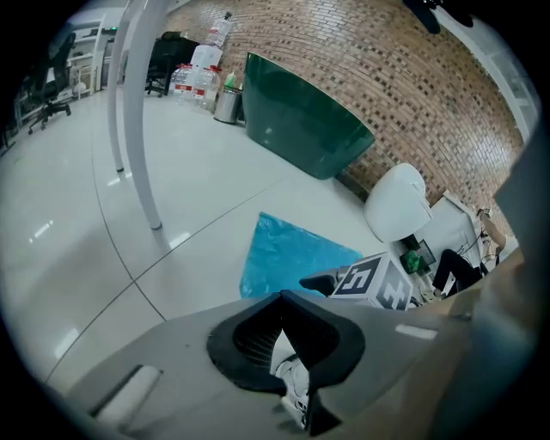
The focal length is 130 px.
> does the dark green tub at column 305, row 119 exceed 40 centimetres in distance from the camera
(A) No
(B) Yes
(B) Yes
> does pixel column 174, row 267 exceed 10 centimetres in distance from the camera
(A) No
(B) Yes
(B) Yes
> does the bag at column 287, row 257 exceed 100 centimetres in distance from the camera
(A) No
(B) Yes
(A) No
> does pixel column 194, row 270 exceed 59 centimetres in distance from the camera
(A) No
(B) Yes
(A) No
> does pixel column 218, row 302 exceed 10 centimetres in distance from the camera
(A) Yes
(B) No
(A) Yes
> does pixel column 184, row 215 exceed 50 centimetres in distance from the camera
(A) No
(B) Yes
(A) No
